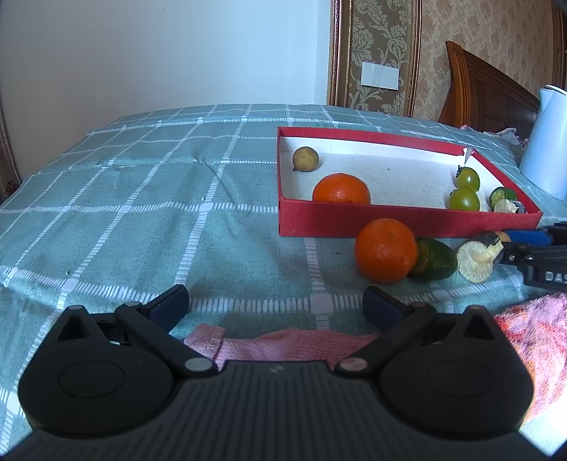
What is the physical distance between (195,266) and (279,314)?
69mm

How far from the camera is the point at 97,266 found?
0.17 m

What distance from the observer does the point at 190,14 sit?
1.990 ft

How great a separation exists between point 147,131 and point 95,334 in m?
0.49

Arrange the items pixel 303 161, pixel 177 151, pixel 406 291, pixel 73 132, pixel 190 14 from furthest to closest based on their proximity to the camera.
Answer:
pixel 73 132 → pixel 190 14 → pixel 177 151 → pixel 303 161 → pixel 406 291

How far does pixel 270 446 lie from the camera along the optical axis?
1.39 inches

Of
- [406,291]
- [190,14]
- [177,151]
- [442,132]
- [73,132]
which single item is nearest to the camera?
[406,291]

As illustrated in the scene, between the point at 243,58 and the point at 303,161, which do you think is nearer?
the point at 303,161

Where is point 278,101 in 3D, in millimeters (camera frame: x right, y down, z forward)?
(6, -431, 861)

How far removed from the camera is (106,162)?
32.9 centimetres

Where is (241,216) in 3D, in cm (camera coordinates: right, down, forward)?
(-3.0, -0.7, 22.5)

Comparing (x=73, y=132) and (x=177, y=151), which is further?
(x=73, y=132)

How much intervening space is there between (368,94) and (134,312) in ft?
3.24

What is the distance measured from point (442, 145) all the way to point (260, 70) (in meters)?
0.67

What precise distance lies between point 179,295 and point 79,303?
0.281ft

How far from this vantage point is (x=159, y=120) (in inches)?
19.22

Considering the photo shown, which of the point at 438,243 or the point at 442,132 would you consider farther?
the point at 442,132

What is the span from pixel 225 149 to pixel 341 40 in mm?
659

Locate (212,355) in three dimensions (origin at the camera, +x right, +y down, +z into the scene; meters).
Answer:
(-0.028, 0.059, 0.105)

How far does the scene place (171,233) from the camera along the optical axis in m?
0.20

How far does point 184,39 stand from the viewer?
2.143ft

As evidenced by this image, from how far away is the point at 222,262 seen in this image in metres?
0.18

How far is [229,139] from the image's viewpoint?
394mm
